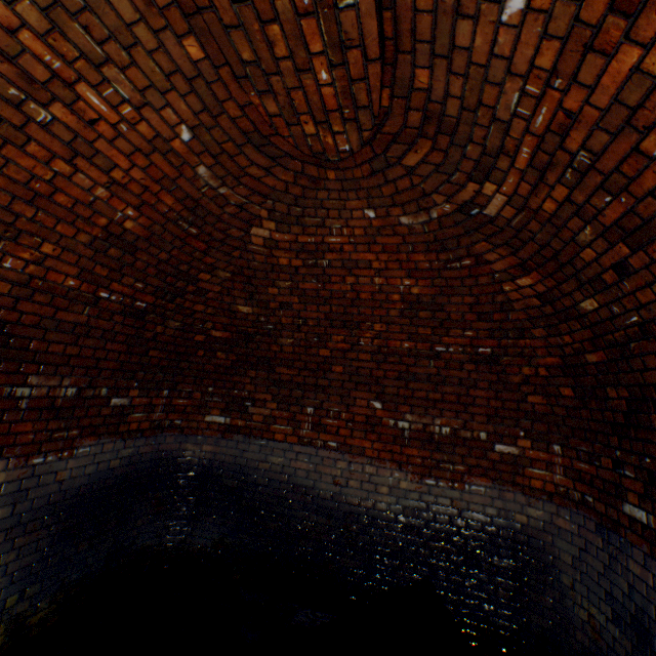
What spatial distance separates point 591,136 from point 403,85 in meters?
0.99

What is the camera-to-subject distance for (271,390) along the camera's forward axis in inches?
166

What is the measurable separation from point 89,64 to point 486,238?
2.83 metres

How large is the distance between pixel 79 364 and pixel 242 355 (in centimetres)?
174

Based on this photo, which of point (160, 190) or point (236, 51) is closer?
point (236, 51)

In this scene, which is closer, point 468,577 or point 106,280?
point 106,280

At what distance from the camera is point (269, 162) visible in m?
2.60

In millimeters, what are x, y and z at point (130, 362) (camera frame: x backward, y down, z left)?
(-3455, 362, 2078)

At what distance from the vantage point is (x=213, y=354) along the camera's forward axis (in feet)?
14.0

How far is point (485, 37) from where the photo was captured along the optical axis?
146 centimetres

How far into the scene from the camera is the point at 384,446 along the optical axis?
3791mm

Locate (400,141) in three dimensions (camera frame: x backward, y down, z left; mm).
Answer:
(-2250, -1276, -496)

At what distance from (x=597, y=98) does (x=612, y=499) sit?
9.23 ft

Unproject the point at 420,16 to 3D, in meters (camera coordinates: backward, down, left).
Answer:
(-1.49, -1.42, -0.42)

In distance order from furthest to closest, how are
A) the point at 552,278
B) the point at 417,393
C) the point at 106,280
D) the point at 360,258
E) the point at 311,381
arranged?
the point at 311,381 > the point at 417,393 > the point at 360,258 > the point at 106,280 > the point at 552,278

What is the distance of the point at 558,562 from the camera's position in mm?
3039

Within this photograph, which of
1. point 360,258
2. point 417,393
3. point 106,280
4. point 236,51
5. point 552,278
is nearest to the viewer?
point 236,51

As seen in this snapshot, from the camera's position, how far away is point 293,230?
328 cm

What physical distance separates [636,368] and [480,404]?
157 centimetres

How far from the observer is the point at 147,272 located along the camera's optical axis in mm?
3107

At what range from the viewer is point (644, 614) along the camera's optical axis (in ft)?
7.17

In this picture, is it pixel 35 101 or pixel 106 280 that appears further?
pixel 106 280

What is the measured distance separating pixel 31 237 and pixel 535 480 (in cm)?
473
